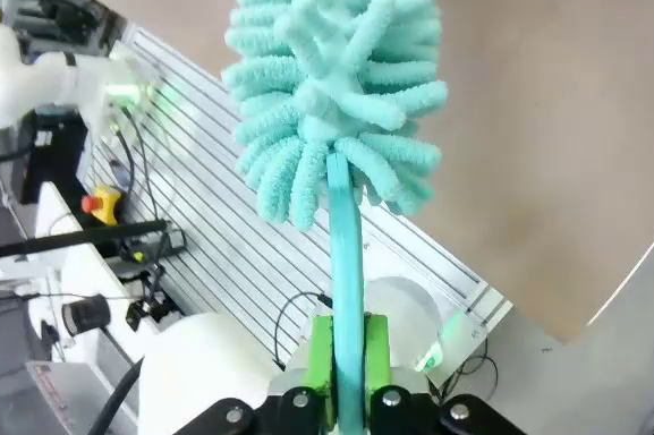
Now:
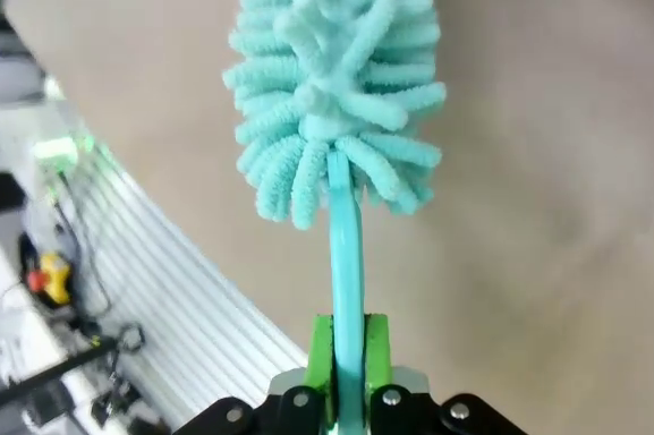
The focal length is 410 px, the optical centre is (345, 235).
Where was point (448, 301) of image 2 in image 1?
hidden
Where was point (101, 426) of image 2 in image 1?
[135, 327]
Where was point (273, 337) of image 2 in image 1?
hidden
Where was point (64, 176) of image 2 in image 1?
[127, 111]
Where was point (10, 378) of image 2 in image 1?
[44, 324]
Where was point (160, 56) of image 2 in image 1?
out of view
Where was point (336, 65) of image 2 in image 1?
moved
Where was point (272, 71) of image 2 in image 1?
moved
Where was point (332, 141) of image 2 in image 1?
moved
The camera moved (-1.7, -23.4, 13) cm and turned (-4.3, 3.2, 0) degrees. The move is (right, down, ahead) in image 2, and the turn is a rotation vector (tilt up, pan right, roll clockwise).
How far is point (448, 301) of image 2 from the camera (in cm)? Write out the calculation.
Same point in image 1: hidden, so can't triangulate
Depth by eye ≈ 29.7 cm
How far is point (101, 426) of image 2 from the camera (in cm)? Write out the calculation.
Same point in image 1: (135, 327)
Lens distortion: too large to triangulate
Depth by eye ≈ 65.6 cm
